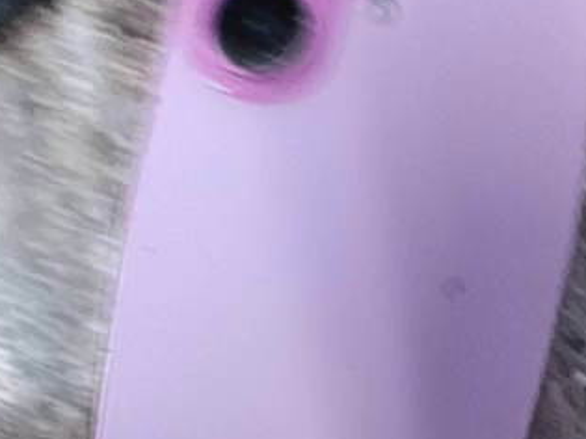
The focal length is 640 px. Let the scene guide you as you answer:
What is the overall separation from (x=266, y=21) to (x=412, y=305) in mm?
49

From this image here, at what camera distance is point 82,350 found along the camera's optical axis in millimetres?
95

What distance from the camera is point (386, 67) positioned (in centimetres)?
9.7

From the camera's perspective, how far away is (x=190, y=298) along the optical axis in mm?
94

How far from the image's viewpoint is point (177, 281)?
9.4cm

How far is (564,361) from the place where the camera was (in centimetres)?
10.7

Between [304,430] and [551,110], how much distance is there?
0.221 ft

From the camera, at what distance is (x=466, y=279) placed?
0.10 m

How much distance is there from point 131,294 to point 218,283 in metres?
0.01

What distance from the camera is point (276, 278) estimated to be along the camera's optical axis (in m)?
0.10

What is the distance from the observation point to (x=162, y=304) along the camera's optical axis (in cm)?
9.4

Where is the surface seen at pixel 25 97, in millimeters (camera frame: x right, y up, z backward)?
(-42, 20, -93)

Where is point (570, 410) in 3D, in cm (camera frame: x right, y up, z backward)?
(5.2, -3.5, -10.8)

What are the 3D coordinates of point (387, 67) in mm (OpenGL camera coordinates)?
(14, 24, -97)

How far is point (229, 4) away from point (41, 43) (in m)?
0.03

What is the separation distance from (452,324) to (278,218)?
3.3cm

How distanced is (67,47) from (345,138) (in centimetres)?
4.5

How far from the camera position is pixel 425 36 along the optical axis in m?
0.10
